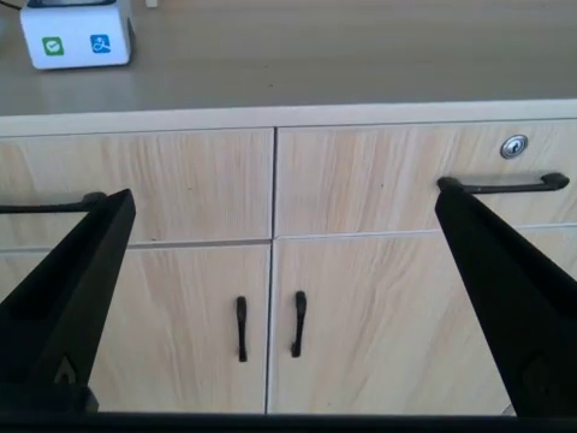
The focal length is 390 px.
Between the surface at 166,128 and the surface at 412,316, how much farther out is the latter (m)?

0.238 metres

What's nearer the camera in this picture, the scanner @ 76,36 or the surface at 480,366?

the scanner @ 76,36

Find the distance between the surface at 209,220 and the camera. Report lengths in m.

0.401 metres

